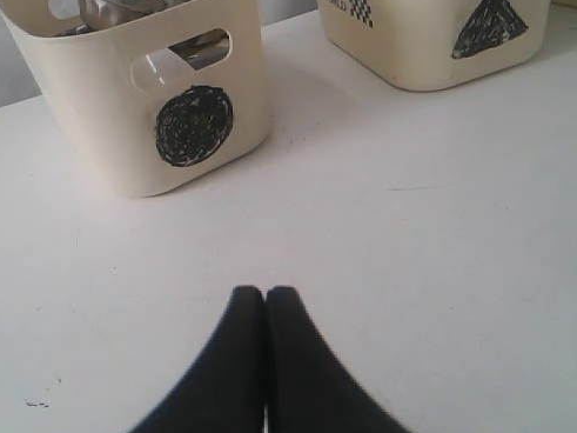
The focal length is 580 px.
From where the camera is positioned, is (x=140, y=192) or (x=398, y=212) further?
(x=140, y=192)

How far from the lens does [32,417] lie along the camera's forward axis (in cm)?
31.2

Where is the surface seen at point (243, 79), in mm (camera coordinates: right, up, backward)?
(-35, 106, -442)

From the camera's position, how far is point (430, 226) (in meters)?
0.386

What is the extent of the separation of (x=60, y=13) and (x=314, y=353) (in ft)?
1.807

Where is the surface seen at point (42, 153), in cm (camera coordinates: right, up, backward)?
(-23.8, 6.1, -54.9)

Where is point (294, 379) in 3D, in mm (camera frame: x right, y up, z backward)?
(1, -23, -84)

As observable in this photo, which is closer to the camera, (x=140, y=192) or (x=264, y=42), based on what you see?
(x=140, y=192)

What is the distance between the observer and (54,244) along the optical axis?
0.429 metres

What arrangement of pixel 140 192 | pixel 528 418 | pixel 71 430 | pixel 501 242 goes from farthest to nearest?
pixel 140 192 > pixel 501 242 > pixel 71 430 > pixel 528 418

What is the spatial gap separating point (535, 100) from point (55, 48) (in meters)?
0.380

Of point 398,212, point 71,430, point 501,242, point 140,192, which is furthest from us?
point 140,192

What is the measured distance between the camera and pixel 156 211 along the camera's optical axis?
0.443 metres

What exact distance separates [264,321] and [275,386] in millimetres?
16

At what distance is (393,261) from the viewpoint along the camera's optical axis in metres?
0.365

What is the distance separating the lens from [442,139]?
0.465 meters

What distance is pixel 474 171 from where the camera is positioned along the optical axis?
0.427m

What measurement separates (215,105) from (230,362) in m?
0.367

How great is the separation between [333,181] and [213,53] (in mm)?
134

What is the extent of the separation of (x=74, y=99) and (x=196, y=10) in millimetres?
106

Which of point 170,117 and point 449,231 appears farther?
point 170,117

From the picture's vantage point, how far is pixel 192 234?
41.5 centimetres

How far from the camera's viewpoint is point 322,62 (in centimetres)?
61.7
